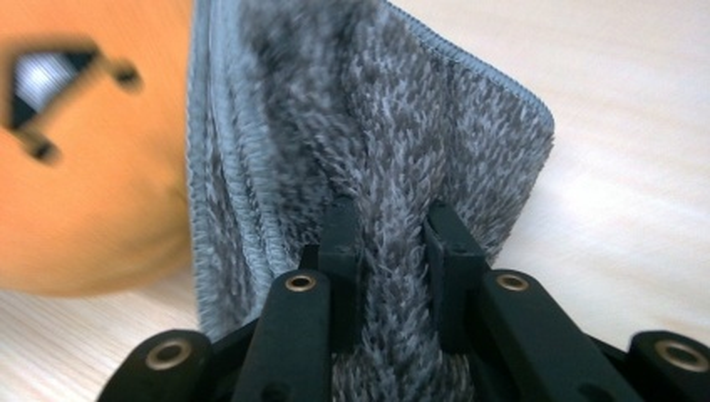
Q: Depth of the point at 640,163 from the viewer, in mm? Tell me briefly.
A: Close to 154 mm.
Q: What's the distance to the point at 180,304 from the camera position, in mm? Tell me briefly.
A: The point at 180,304 sits about 154 mm away.
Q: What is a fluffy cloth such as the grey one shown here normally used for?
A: Wiping and cleaning surfaces
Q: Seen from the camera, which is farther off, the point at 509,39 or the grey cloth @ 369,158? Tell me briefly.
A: That's the point at 509,39.
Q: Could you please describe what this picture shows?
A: A black gripper is pinching a fluffy grey cloth above a pale wood-grain surface, with a rounded orange object with black markings on the left.
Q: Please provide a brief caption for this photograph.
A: Gripper holding a fluffy cloth
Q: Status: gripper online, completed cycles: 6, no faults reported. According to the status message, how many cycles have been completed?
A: The status message reports 6 completed cycles.
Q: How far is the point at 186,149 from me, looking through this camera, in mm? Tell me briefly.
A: Roughly 89 mm.
